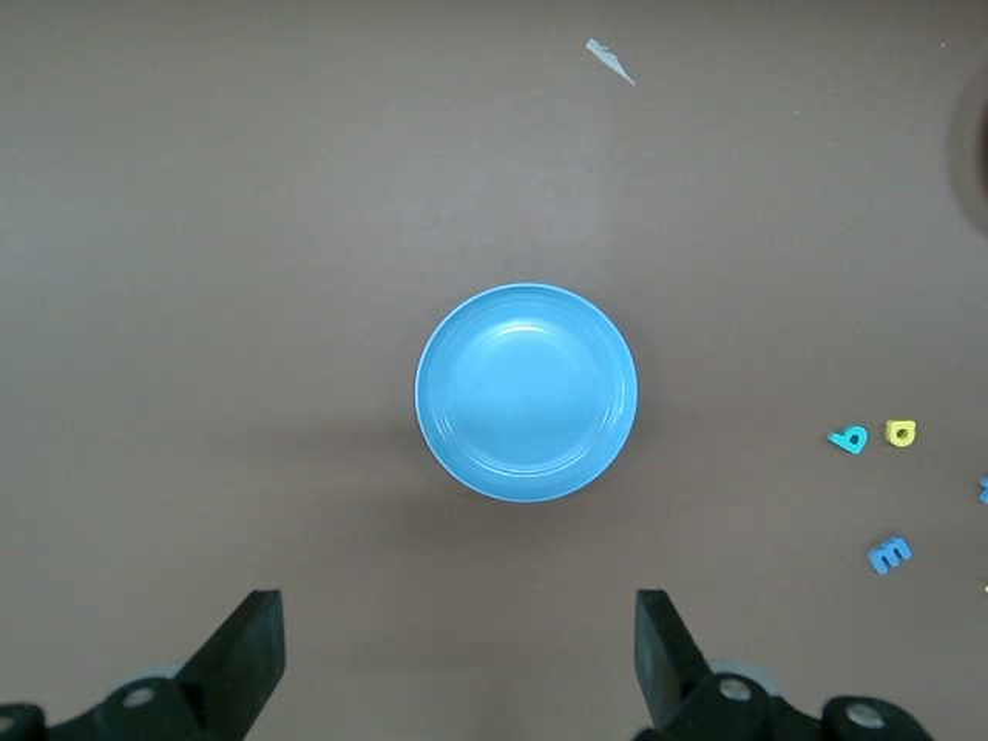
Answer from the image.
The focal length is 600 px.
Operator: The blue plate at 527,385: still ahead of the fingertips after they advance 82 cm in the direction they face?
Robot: no
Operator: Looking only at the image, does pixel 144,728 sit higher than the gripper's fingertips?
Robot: no
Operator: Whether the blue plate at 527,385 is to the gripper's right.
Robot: yes
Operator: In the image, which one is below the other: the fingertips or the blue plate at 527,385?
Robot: the fingertips
